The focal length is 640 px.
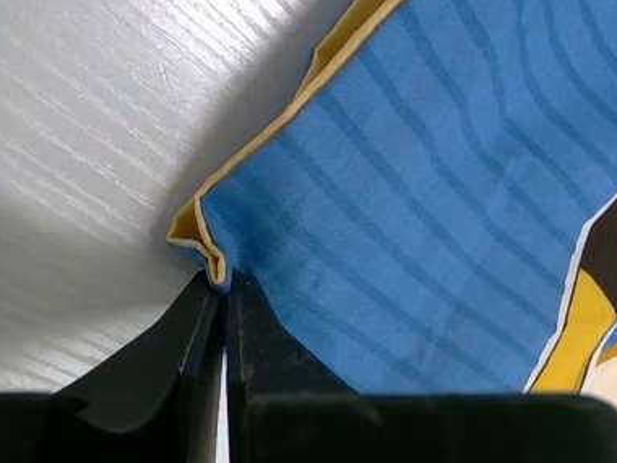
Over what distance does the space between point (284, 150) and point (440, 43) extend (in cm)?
4.2

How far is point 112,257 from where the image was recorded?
0.446 feet

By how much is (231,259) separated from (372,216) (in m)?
0.037

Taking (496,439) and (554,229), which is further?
(554,229)

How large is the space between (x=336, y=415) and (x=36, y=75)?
0.106m

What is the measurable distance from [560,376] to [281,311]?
11.4cm

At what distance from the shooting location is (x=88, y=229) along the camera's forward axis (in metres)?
0.131

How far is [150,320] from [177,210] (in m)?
0.027

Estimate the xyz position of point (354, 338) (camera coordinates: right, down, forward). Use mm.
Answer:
(11, 27, 166)

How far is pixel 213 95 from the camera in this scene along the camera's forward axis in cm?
13.4

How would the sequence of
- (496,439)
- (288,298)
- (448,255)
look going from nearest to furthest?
(496,439) → (288,298) → (448,255)

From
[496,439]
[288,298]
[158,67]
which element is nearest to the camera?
[496,439]

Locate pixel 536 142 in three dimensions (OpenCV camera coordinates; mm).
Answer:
(61, -24, 175)

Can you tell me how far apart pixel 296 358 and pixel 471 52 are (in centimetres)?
8.9

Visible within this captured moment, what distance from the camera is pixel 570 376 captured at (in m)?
0.220

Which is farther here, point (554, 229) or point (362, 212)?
point (554, 229)

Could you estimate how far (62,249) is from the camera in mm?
130

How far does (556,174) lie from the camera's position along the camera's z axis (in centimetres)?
18.2

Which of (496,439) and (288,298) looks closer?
(496,439)

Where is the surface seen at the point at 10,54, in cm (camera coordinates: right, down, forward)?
(-5.6, -3.3, 11.3)

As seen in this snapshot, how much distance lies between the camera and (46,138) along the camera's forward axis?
4.77 inches

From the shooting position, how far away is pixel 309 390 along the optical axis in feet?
0.263

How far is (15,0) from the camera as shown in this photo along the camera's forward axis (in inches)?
4.34
